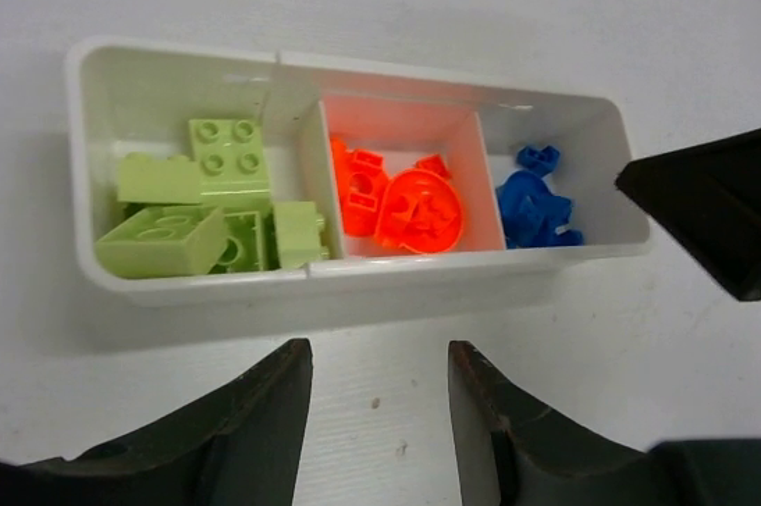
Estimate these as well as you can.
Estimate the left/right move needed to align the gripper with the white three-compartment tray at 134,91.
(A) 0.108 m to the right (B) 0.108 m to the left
B
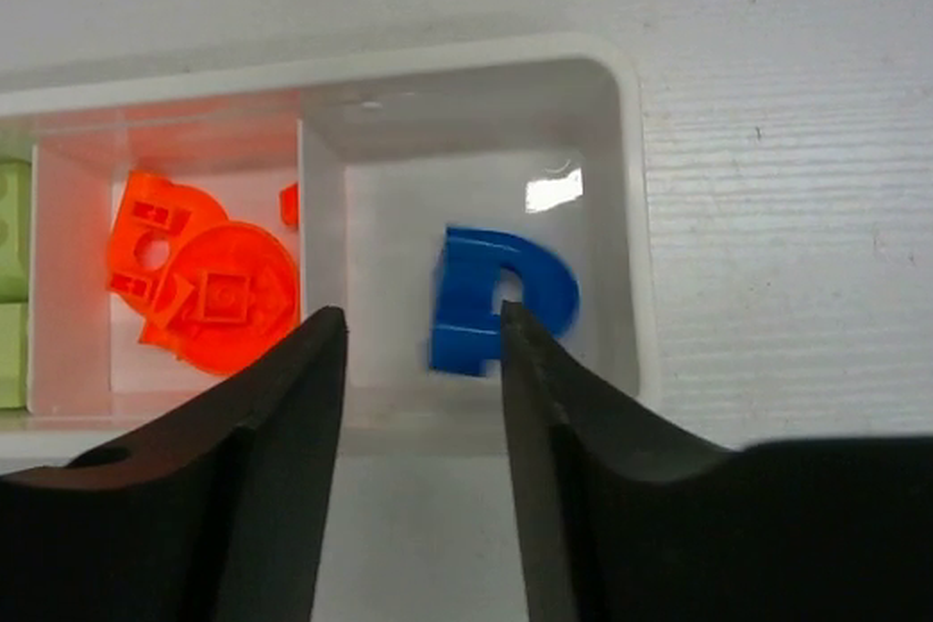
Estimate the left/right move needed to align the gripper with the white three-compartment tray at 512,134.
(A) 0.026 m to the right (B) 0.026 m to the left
A
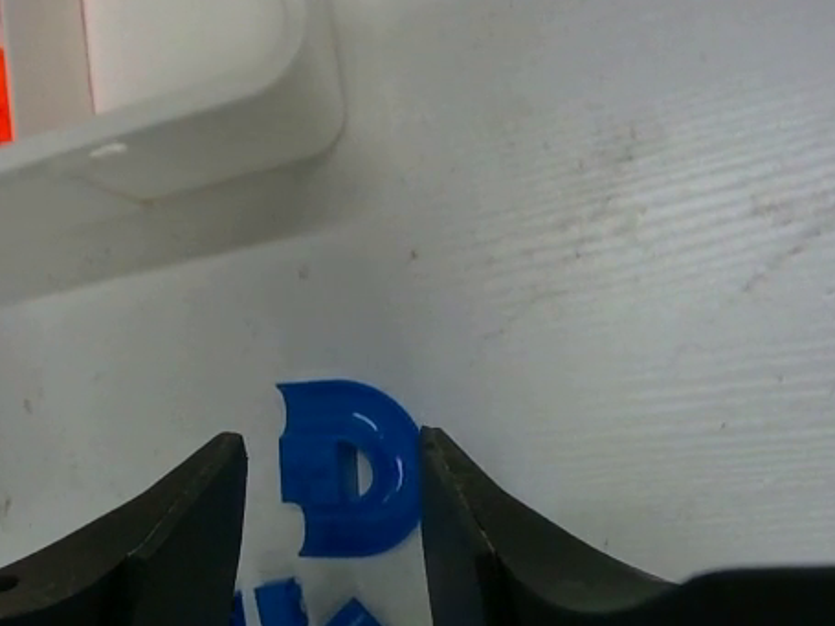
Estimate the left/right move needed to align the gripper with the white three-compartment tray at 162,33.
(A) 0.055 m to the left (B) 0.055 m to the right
A
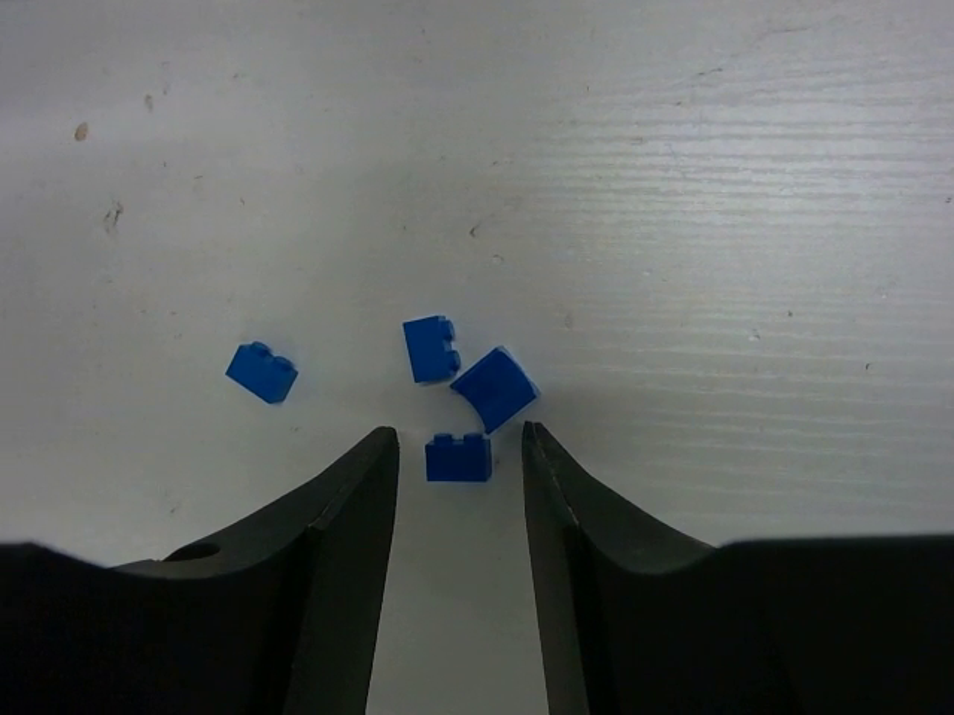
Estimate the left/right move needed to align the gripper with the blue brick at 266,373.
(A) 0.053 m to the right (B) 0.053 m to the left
B
